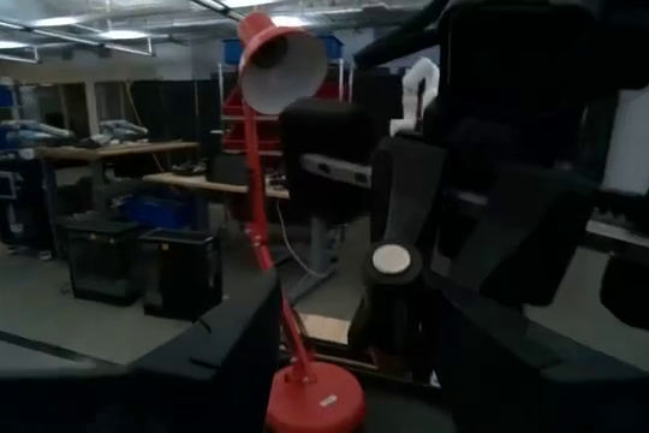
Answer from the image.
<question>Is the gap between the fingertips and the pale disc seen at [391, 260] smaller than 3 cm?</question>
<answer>Yes.</answer>
